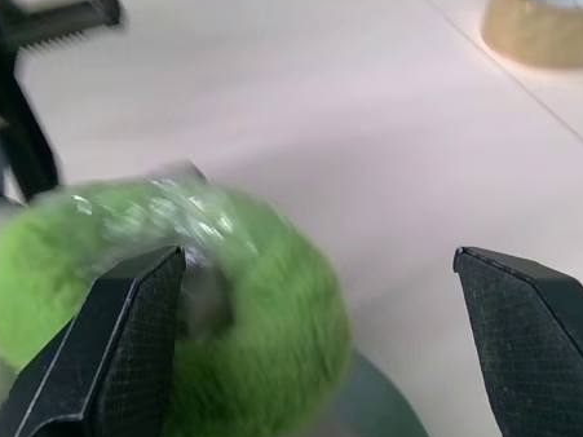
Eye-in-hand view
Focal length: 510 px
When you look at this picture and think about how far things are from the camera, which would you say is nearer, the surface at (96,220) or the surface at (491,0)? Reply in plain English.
Going with the surface at (96,220).
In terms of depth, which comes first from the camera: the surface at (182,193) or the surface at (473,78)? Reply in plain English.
The nearer one is the surface at (182,193).
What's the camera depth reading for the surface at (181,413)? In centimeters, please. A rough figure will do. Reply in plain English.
Its depth is about 9 centimetres.
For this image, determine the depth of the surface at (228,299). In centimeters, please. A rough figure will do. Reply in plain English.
11 centimetres, roughly.
